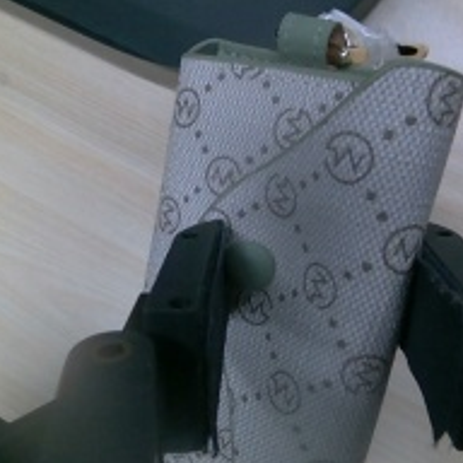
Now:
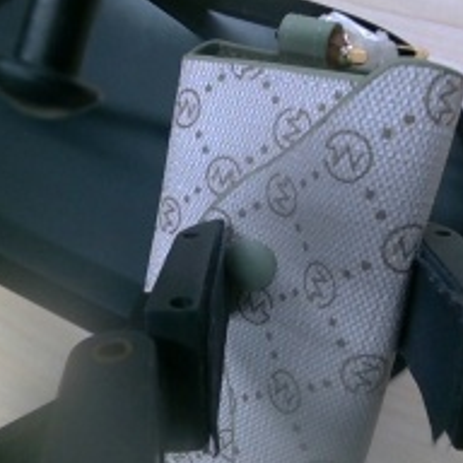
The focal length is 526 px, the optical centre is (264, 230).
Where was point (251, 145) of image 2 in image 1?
moved
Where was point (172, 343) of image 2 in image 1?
on the gripper
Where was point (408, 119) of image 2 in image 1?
moved
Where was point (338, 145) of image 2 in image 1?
moved
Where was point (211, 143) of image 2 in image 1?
moved
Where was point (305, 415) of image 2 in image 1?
moved
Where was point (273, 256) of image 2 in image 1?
moved
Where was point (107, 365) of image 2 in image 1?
on the gripper
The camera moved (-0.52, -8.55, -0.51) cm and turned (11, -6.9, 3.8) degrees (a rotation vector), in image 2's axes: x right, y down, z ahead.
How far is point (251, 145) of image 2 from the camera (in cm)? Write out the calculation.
Same point in image 1: it moved, so can't triangulate
Depth by eye ≈ 8.8 cm
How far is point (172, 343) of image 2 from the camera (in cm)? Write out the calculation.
Same point in image 1: it moves with the camera, so can't triangulate
Depth by eye ≈ 7.1 cm
